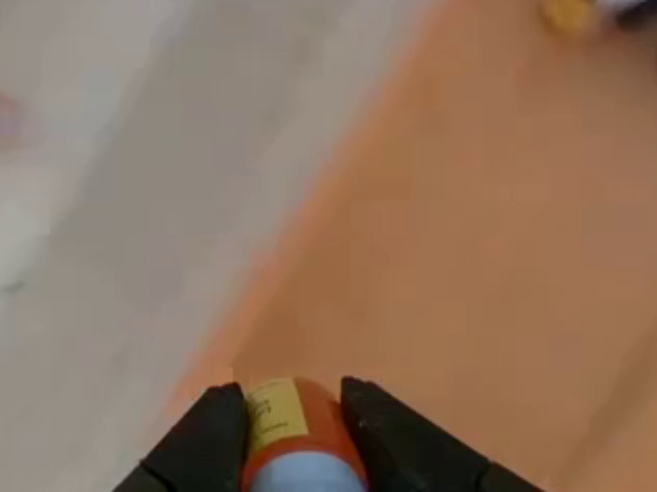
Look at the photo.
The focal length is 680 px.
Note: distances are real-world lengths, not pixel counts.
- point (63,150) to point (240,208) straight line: 63mm
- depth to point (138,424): 217mm
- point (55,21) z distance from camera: 219mm
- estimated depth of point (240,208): 224mm
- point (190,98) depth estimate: 223mm
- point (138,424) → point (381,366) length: 84mm
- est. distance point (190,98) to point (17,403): 119mm
